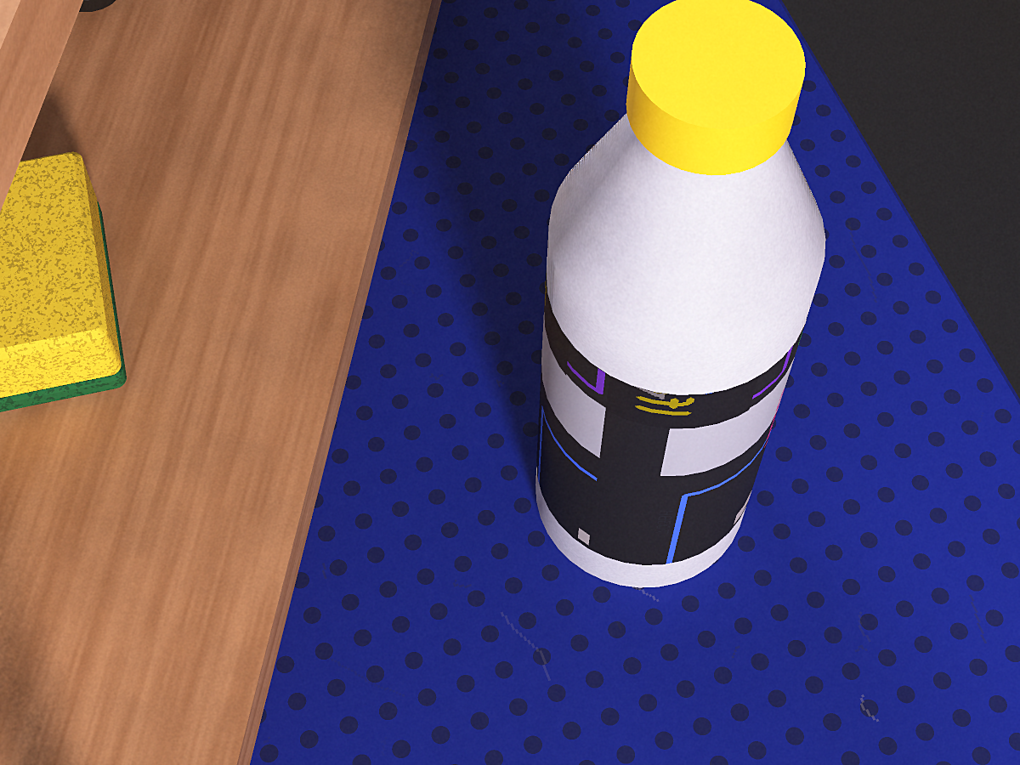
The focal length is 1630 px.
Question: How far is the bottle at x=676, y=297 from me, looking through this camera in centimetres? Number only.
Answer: 30.6

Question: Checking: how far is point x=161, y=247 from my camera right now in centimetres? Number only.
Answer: 45.0

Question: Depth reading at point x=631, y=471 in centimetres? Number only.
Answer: 36.2

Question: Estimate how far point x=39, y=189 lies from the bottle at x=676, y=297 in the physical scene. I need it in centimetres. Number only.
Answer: 19.8

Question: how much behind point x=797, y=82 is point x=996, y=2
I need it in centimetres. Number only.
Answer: 142.7

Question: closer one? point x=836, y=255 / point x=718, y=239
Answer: point x=718, y=239

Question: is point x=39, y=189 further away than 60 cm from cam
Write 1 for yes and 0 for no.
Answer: 0

